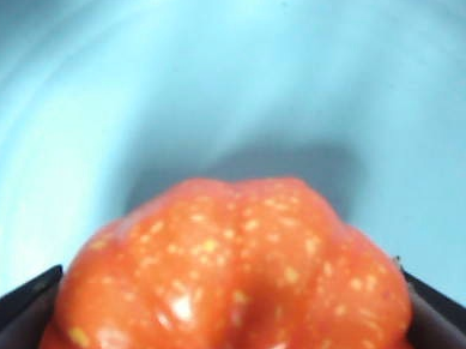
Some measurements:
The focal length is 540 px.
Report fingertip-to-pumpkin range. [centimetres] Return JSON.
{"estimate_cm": 4}

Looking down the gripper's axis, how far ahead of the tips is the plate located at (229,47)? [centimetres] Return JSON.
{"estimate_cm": 4}

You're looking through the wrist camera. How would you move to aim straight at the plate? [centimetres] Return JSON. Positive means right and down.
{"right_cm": 0, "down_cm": -5}

